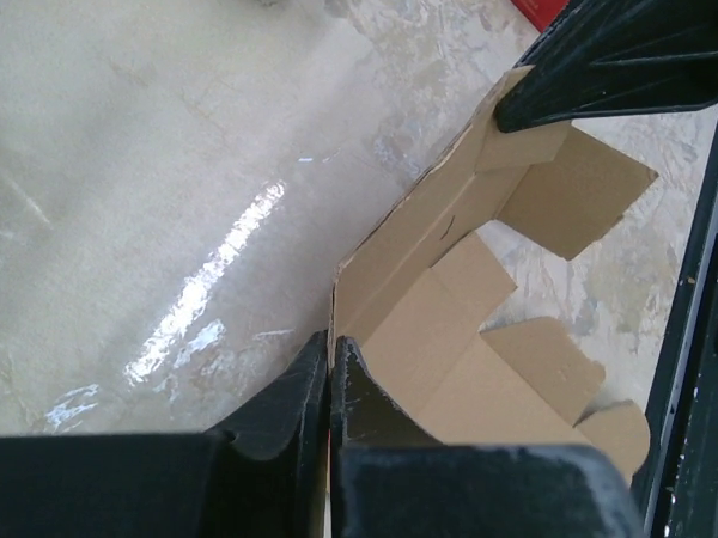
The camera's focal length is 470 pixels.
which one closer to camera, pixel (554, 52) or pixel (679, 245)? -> pixel (554, 52)
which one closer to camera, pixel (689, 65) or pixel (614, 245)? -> pixel (689, 65)
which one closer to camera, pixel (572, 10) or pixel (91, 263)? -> pixel (572, 10)
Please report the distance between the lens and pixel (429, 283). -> roughly 29.5 cm
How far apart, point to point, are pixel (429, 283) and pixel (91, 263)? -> roughly 19.3 cm
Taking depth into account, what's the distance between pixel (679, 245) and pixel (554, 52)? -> roughly 35.0 cm
